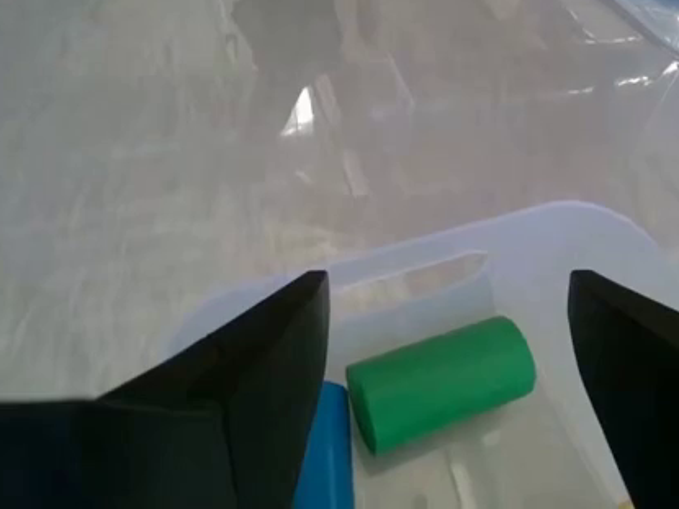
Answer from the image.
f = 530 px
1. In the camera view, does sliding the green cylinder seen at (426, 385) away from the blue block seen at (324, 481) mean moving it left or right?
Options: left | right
right
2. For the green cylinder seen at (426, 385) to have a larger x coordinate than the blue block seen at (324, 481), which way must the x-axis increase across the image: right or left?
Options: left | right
right
